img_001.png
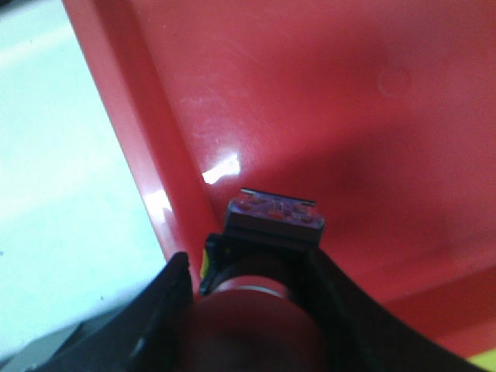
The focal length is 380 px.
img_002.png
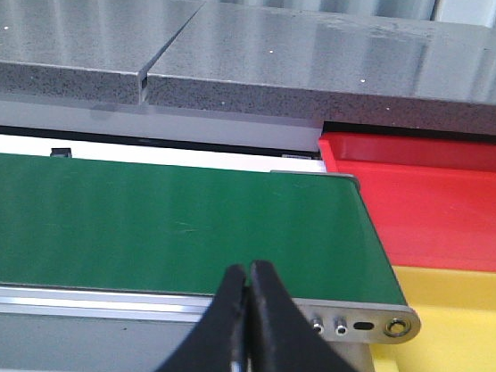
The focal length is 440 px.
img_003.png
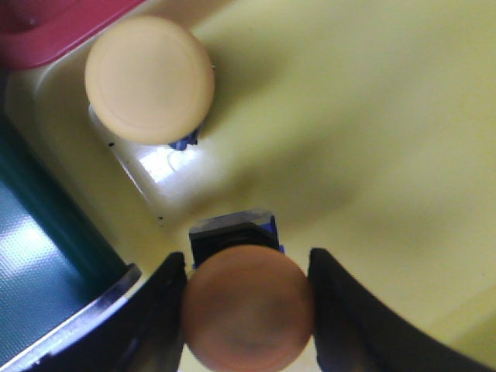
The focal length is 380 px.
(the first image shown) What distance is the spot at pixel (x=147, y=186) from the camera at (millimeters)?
About 174 millimetres.
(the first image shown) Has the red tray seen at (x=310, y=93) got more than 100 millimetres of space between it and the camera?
yes
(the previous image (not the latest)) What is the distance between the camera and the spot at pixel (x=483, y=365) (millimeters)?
Roughly 306 millimetres from the viewpoint.
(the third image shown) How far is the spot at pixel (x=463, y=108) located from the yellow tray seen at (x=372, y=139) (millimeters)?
Roughly 51 millimetres in a straight line.
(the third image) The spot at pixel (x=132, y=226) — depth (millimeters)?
Its depth is about 180 millimetres.
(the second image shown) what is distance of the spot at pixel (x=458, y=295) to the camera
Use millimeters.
Depth: 347 millimetres.
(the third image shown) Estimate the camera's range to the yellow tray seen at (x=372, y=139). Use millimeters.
I'd estimate 203 millimetres.
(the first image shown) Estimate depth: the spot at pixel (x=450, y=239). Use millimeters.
Its depth is about 202 millimetres.
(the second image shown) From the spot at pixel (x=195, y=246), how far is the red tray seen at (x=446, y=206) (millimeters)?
approx 320 millimetres
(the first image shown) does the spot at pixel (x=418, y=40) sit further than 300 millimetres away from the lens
no
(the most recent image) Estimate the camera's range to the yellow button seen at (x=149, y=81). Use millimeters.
Looks like 118 millimetres.
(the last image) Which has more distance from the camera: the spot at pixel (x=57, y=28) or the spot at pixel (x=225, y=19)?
The spot at pixel (x=225, y=19).
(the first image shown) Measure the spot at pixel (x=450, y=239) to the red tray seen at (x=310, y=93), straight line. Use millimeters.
approx 106 millimetres
